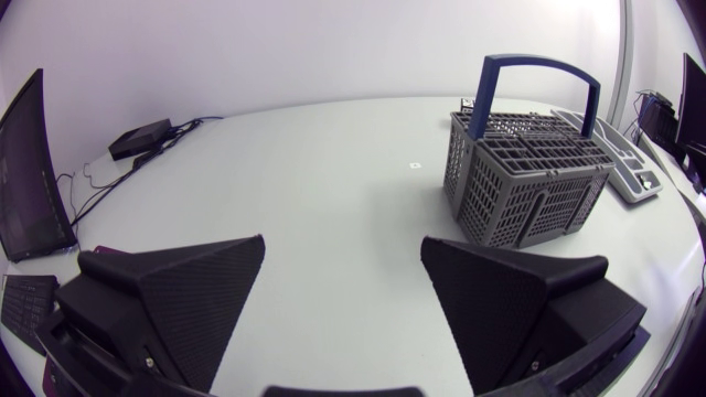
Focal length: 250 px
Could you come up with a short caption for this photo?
Gripper over a white table
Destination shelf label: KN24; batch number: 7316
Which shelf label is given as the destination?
The destination shelf label is KN24.
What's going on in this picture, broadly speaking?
A black two-fingered gripper reaches over a mostly empty white table, with a few items and screens around its edges.
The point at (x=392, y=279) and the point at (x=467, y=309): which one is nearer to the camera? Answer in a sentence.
The point at (x=467, y=309) is in front.
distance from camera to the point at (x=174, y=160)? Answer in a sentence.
That's 20.4 inches.
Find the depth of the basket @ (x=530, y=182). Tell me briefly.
Close to 7.2 inches.
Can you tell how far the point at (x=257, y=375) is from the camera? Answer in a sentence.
Its depth is about 6.5 inches.
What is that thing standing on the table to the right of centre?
It's a grey plastic lattice basket with a blue handle, like a dishwasher cutlery basket.
